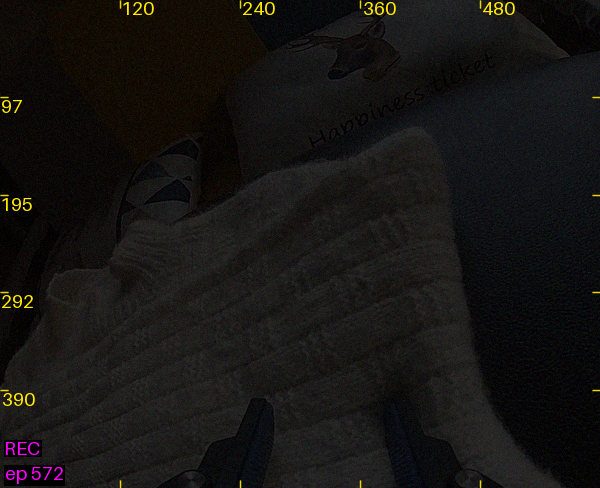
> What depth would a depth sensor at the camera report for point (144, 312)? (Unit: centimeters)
20.5 centimeters
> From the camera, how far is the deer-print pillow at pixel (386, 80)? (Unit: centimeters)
46.4 centimeters
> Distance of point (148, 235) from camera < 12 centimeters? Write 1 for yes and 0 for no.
0
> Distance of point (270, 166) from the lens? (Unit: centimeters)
52.4 centimeters
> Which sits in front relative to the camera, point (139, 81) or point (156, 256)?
point (156, 256)
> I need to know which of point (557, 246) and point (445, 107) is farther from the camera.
point (445, 107)
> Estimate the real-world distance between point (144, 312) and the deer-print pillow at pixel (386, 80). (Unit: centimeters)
41.5 centimeters
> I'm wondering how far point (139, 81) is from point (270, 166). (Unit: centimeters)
41.7 centimeters
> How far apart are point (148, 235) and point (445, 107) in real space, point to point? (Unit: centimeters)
20.5 centimeters
